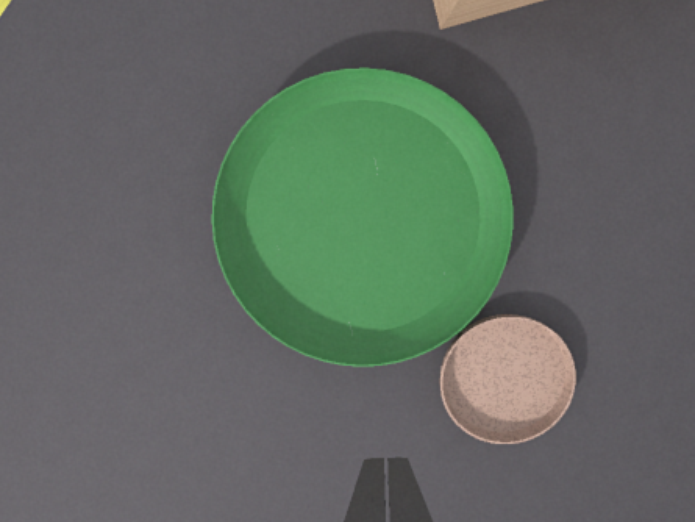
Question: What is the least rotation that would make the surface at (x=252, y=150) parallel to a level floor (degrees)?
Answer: Around 42 degrees

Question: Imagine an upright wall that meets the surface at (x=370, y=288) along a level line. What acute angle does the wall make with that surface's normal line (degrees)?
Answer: Around 0 degrees

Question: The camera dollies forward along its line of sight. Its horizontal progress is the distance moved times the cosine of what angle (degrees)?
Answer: Around 77 degrees

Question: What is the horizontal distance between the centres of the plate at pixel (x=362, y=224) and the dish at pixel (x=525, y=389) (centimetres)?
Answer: Around 12 centimeters

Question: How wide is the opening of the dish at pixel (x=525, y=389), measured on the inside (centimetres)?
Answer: Around 7 centimeters

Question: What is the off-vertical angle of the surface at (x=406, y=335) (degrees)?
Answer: Around 49 degrees

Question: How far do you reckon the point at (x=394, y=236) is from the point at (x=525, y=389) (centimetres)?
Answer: Around 12 centimeters

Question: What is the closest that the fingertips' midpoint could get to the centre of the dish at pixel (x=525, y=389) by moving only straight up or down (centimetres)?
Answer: Around 9 centimeters

